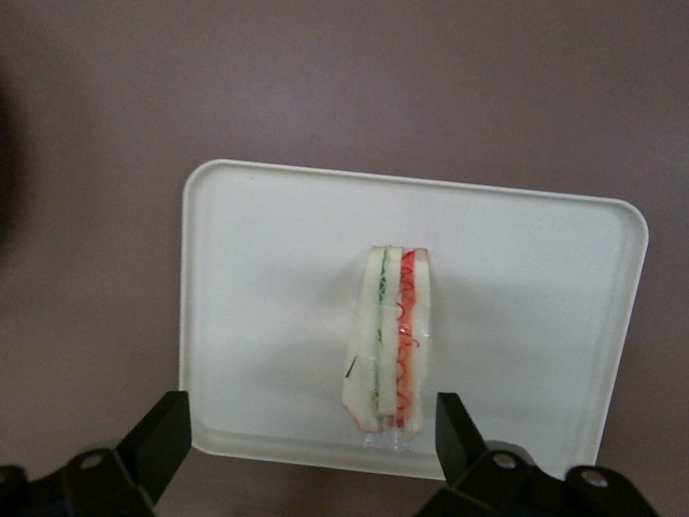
**Question:** I need to center on the cream tray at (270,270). Shift left or right?
**Answer:** Left

**Question:** How much do the fingers need to go left or right to get in line with the sandwich?
**Answer:** Right by 5.0 cm

**Question:** distance from camera to the cream tray?
**Answer:** 35.8 cm

**Question:** What's the camera depth reading for the sandwich?
**Answer:** 33.3 cm

**Question:** Tell me the up/down offset of the cream tray relative to the end effector's line of sight in the wrist image.
**Answer:** Up by 1.4 cm

